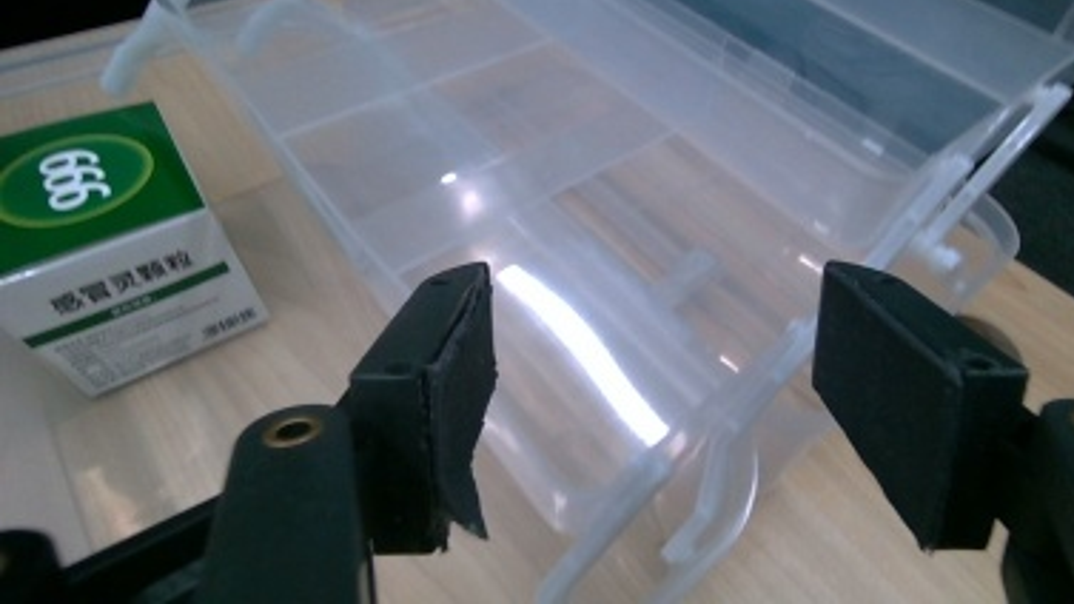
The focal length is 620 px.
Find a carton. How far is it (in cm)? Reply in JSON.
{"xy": [115, 246], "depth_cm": 22.8}
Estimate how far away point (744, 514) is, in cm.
25.6
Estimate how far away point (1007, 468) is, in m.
0.068
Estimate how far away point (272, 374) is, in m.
0.283
